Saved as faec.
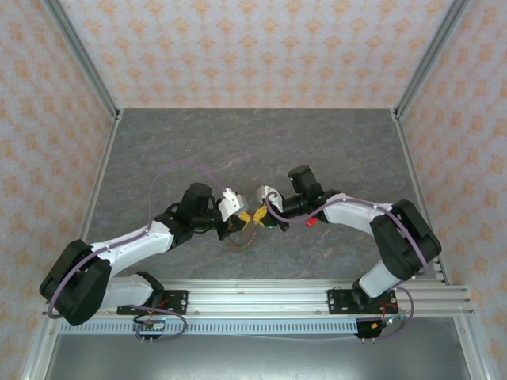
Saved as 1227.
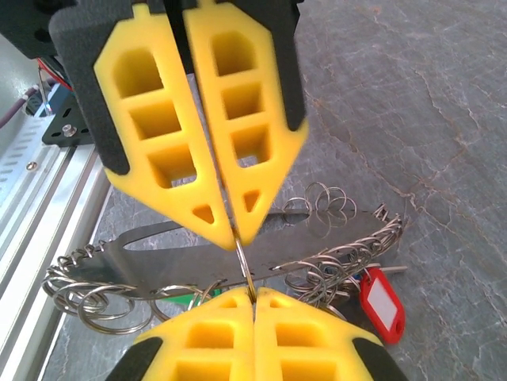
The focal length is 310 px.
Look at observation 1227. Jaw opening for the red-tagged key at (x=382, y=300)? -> 2 centimeters
